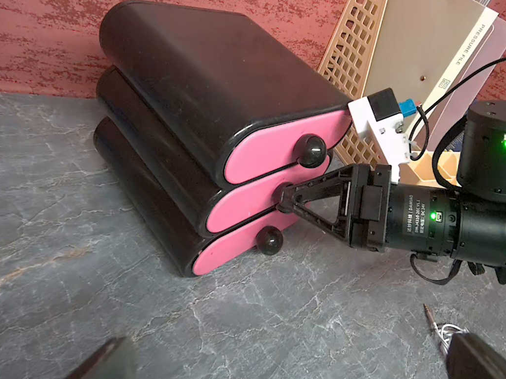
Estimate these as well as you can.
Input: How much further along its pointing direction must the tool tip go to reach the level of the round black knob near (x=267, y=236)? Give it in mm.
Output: approximately 227 mm
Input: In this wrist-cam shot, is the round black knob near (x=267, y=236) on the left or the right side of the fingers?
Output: left
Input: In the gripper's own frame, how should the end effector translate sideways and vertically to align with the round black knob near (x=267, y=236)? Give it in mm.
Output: 26 mm to the left and 142 mm down
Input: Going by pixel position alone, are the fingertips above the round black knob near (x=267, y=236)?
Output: no
